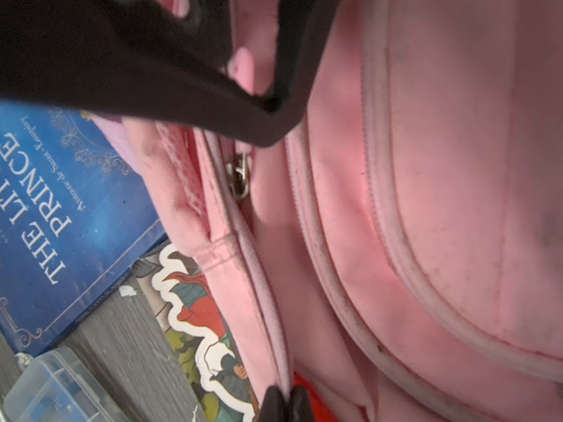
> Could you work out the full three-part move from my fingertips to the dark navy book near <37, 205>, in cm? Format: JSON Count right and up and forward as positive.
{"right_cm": -15.4, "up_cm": 2.3, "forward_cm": 9.8}
